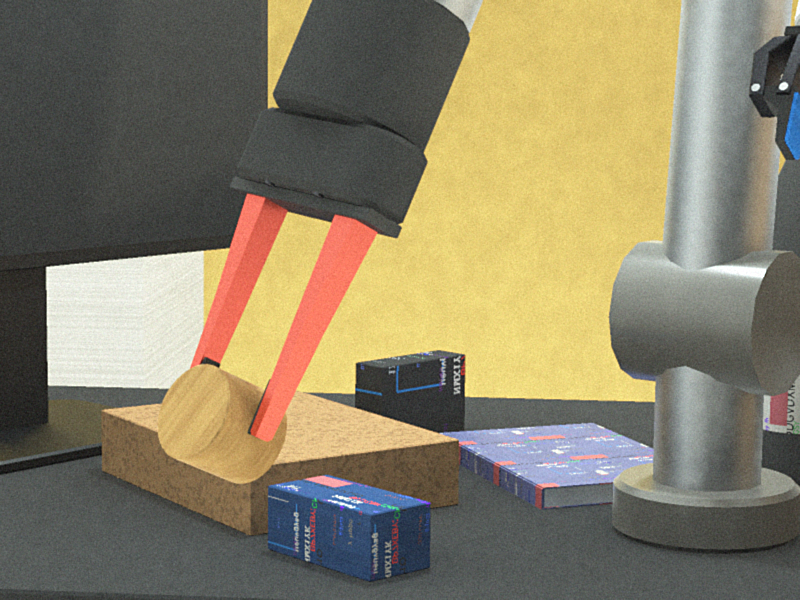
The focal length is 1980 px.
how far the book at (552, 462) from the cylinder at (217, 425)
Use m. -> Approximately 0.60 m.
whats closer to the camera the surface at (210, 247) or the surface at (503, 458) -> The surface at (503, 458).
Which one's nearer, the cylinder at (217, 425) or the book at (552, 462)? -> The cylinder.
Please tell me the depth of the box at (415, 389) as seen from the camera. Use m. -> Approximately 1.55 m.
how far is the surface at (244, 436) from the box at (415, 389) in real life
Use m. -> Approximately 0.68 m.
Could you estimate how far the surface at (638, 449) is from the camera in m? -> Approximately 1.48 m.
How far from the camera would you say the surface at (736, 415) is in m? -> Approximately 1.26 m.
